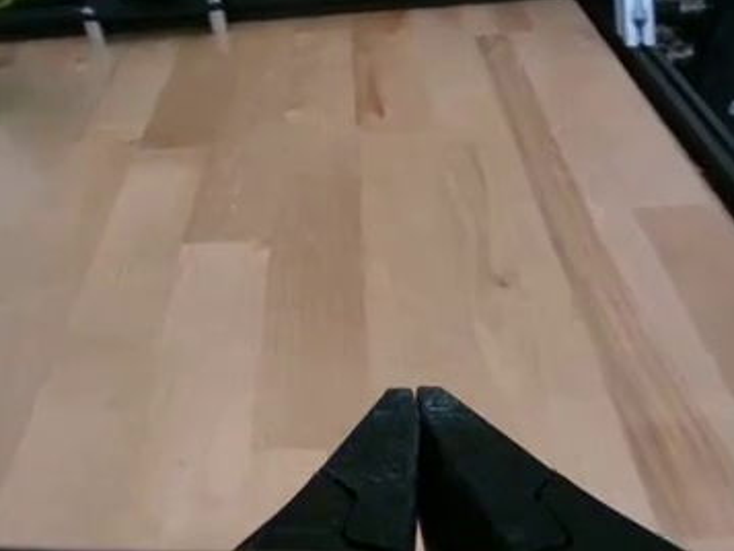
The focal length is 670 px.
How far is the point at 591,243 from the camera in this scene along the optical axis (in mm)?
335

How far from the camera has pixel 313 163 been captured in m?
0.404

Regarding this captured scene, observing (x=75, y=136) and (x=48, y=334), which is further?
(x=75, y=136)

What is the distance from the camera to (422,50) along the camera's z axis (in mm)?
516

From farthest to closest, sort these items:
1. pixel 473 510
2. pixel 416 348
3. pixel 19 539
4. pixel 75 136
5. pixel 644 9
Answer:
pixel 644 9
pixel 75 136
pixel 416 348
pixel 19 539
pixel 473 510

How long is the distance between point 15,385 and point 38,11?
0.428 meters

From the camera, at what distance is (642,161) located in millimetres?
389

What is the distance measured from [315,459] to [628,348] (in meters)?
0.139

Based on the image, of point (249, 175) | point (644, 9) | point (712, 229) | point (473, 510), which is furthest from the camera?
point (644, 9)

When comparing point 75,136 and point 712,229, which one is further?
point 75,136

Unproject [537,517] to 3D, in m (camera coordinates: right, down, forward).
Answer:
(0.016, 0.023, 0.064)

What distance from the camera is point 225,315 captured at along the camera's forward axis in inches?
12.08

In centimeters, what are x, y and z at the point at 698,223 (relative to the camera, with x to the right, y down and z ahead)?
(16.6, -2.6, 34.4)

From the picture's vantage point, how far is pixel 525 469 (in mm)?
74

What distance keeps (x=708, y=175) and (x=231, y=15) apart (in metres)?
0.399

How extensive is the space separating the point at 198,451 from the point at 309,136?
23.8cm

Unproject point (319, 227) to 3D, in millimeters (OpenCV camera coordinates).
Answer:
(-26, -25, 355)

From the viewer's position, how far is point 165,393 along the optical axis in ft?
0.894

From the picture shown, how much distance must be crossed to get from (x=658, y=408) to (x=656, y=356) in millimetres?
27

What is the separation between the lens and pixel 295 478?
24.0 cm

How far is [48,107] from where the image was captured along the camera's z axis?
0.478m

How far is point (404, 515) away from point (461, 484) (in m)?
0.011
